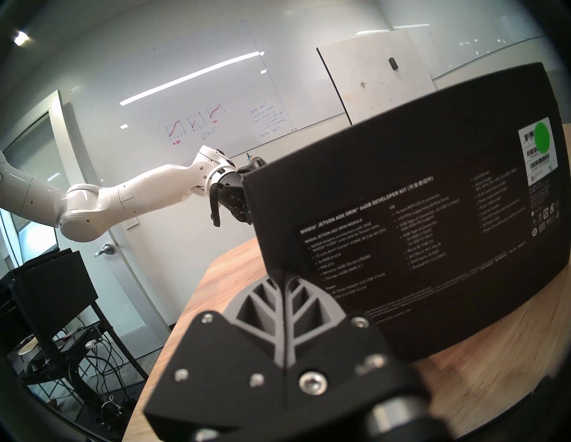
Operator: i need the depth for point (268, 215)
Robot: 0.11 m
Operator: So how far away from us is point (253, 246) in this picture?
Robot: 0.63 m
Operator: point (187, 27) or point (371, 223) nearer to camera
Robot: Point (371, 223)
Operator: I'd like the distance from the camera to point (289, 62).
Robot: 1.97 m
Operator: What is the distance between the camera and point (141, 354)?
Robot: 1.76 m
Operator: Say the depth of point (478, 72).
Robot: 1.65 m
Operator: need distance point (371, 223) to point (187, 27)
Robot: 2.60 m
